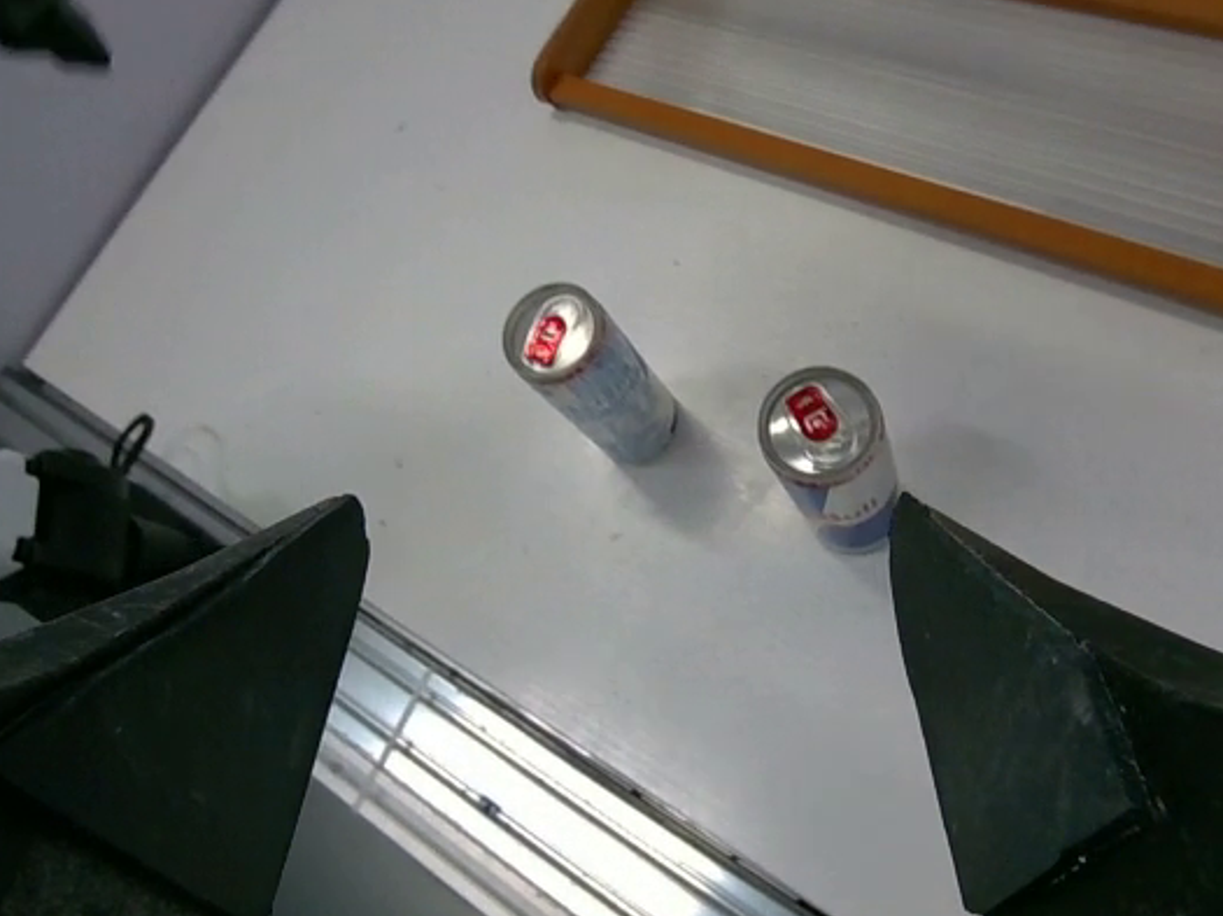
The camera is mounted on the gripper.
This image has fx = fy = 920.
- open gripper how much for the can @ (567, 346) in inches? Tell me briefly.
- Approximately 1.9 inches.
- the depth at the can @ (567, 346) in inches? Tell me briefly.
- I'd estimate 17.0 inches.
